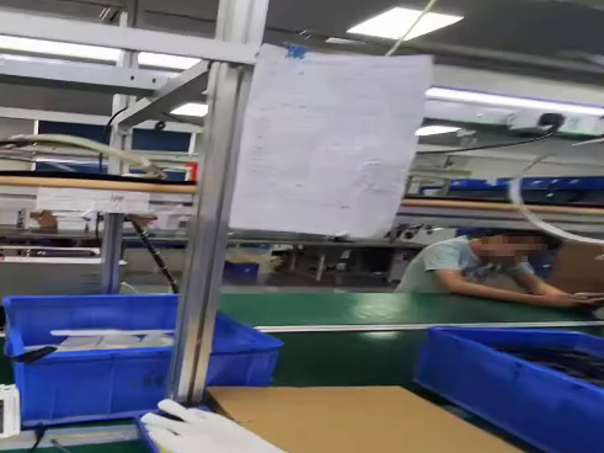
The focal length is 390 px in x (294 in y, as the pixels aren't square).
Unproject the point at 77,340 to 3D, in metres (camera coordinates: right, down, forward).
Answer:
(-0.447, 0.350, 0.786)

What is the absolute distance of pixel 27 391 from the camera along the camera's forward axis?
0.487 meters

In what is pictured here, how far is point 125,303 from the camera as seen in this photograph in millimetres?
917

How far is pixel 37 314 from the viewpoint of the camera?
0.732m

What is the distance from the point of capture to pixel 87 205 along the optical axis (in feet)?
1.547

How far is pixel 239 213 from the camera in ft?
1.736

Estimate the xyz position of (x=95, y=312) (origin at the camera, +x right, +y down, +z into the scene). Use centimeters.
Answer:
(-42.7, 27.3, 84.4)

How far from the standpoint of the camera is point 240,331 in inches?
33.00

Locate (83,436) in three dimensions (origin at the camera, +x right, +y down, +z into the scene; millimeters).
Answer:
(-280, 423, 505)

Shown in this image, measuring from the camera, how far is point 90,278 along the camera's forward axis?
0.966 meters

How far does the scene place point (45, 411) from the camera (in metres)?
0.508

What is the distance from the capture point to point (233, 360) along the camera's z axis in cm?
72.4
